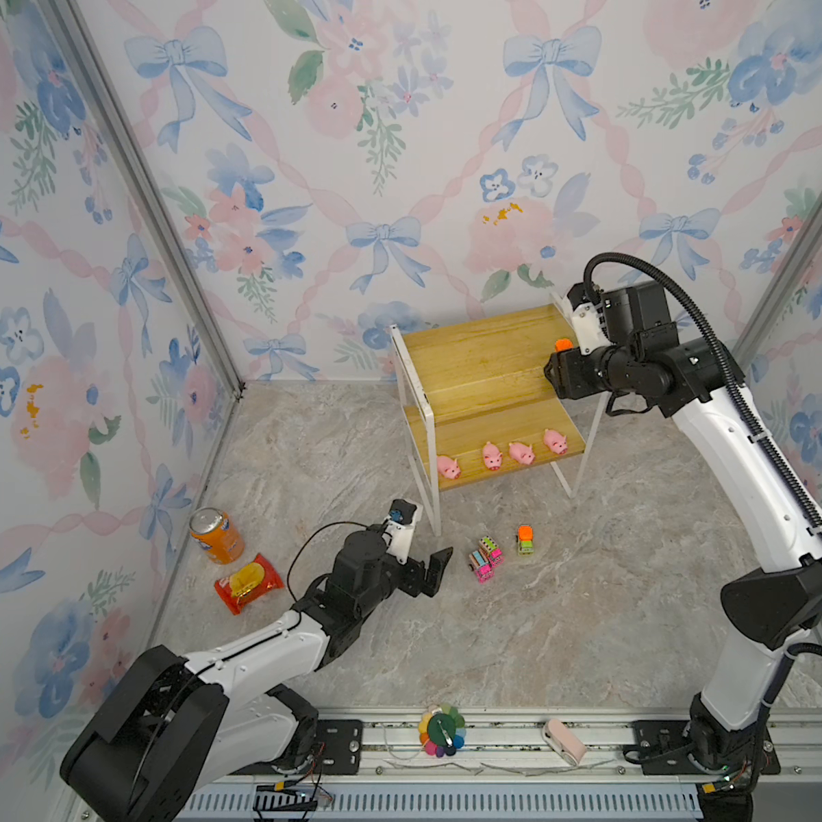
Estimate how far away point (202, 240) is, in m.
0.973
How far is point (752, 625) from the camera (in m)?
0.512
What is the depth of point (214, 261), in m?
1.010
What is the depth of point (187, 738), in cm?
42.0
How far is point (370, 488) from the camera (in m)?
1.046
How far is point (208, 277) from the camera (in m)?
1.030
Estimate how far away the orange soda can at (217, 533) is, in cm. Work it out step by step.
Endpoints: (194, 510), (240, 556)
Physical size ≈ 11.6 cm
Apparent size = √((240 − 194)² + (556 − 510)²) = 65 px
Focal length ≈ 510 px
Depth = focal length × physical size ÷ apparent size = 510 × 11.6 ÷ 65 = 91.0 cm
